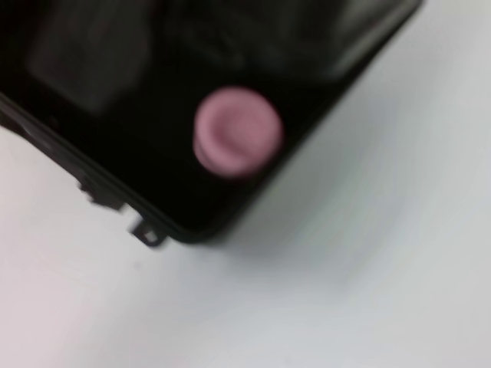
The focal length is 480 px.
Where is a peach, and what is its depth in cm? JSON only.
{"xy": [236, 133], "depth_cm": 31.2}
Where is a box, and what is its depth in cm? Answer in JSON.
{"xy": [116, 92], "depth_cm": 34.2}
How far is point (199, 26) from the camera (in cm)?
34.7
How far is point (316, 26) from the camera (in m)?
0.34
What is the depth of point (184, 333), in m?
0.32
